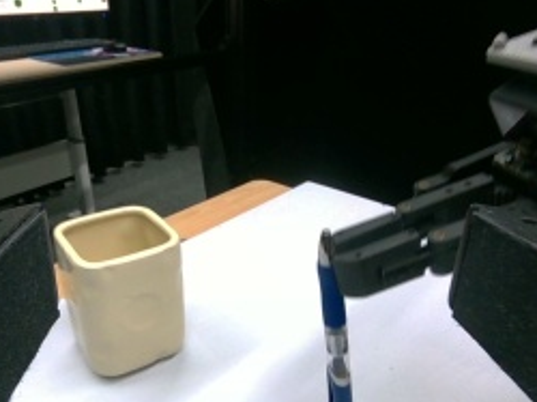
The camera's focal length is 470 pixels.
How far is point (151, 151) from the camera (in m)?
2.657
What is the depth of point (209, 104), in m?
1.553
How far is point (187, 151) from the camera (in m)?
2.834
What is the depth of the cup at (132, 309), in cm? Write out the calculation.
Physical size: about 12.8 cm
Opposite edges: (110, 211), (145, 366)
Size in pixels = sqrt((145 - 110)^2 + (366 - 211)^2) = 159 px
Depth = focal length * physical size / size in pixels = 470 * 12.8 / 159 = 37.8 cm
